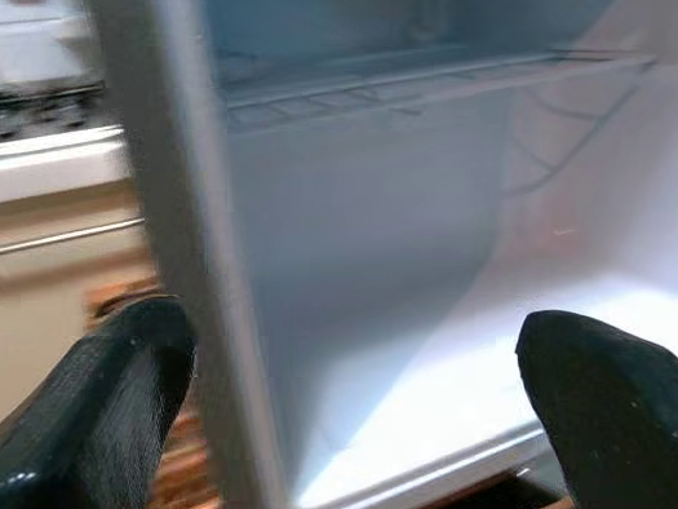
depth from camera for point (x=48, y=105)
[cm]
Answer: It's 82.2 centimetres away.
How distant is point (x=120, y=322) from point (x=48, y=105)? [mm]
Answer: Approximately 897 millimetres.
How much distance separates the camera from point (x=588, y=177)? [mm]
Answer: Point (x=588, y=177) sits about 467 millimetres away.
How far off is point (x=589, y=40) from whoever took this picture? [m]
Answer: 0.428 metres.
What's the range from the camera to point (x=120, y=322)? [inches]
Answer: Maybe 3.1 inches.
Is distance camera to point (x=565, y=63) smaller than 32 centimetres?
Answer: no
